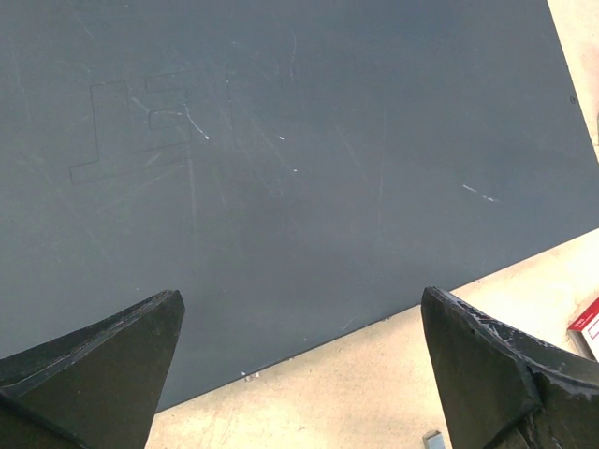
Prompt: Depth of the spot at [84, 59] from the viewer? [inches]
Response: I'd estimate 8.2 in.

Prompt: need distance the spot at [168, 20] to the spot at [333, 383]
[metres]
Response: The distance is about 0.242 m.

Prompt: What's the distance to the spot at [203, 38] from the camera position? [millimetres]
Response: 227 mm from the camera.

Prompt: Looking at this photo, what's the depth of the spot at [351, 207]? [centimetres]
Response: Approximately 23.8 cm.

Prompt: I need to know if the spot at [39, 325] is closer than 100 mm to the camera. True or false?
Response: False.

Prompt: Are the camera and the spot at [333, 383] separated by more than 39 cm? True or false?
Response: False.

